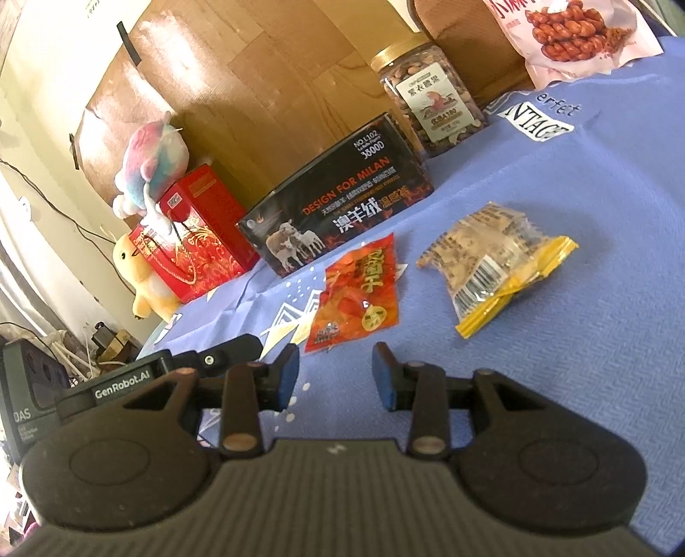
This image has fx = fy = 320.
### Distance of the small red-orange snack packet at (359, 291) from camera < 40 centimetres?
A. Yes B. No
A.

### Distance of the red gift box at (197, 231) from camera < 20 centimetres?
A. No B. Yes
A.

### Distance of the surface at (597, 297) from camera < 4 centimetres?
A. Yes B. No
B.

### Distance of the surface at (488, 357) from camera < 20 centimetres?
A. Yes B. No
A.

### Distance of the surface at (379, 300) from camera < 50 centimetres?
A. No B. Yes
B.

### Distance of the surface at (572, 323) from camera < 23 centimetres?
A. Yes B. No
A.

